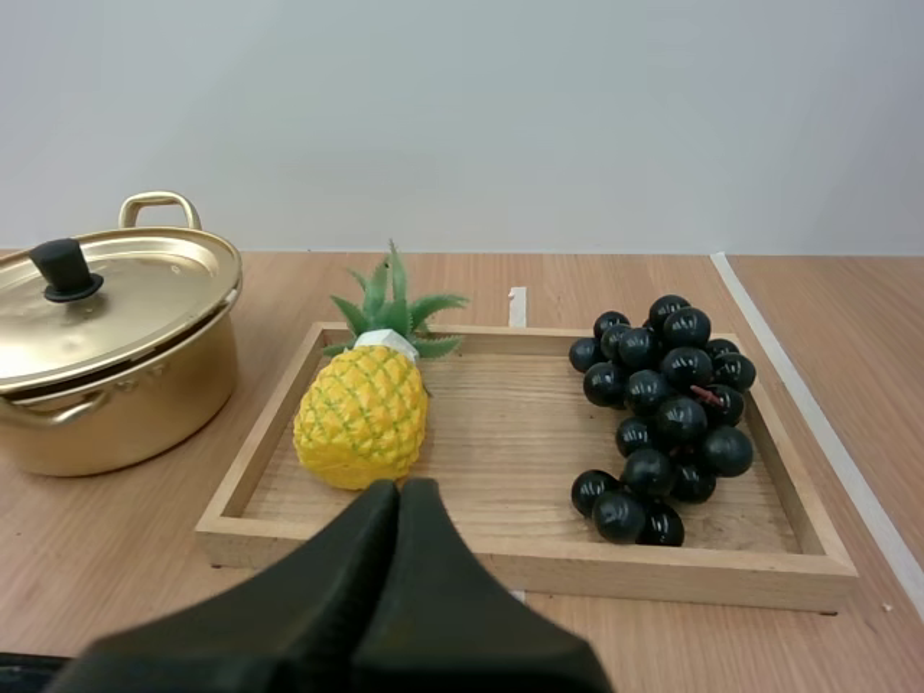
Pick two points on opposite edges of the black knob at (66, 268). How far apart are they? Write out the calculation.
Physical span ≈ 3.1 cm
Edge pixels: (55, 240), (78, 299)
Apparent span = sqrt((78 - 55)^2 + (299 - 240)^2) = 63 px
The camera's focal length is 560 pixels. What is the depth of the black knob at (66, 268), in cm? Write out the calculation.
Distance = focal length * physical span / apparent span = 560 * 3.1 / 63 = 27.6 cm
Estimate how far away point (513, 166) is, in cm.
43.9
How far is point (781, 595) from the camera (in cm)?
21.4
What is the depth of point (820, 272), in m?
0.435
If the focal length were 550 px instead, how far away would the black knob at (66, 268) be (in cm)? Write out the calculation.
Distance = focal length * physical span / apparent span = 550 * 3.1 / 63 = 27.1 cm
